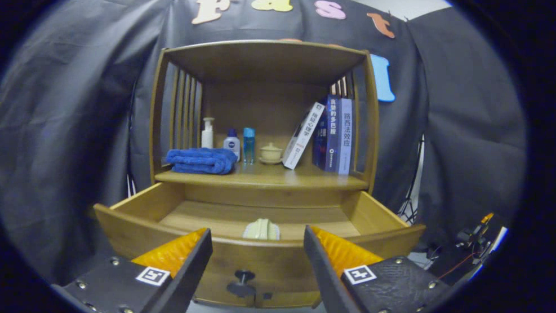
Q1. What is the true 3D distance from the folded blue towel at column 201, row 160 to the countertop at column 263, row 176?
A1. Roughly 16.6 cm.

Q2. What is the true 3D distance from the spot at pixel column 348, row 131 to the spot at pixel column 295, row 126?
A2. Roughly 26.5 cm.

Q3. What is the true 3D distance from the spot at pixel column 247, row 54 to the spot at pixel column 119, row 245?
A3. Roughly 56.4 cm.

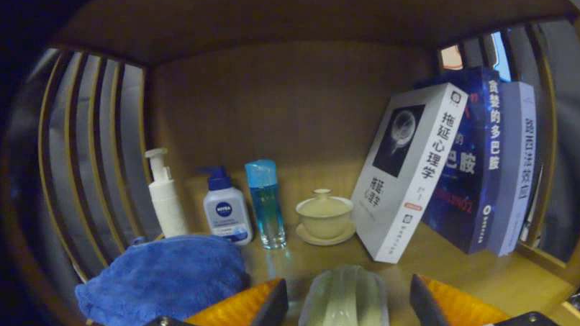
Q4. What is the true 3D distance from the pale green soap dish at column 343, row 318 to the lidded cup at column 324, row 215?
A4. Roughly 17.6 cm.

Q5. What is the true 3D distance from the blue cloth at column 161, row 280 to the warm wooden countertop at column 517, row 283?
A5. Roughly 35.3 cm.

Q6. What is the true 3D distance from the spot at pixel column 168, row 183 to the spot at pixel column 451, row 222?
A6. Roughly 40.9 cm.

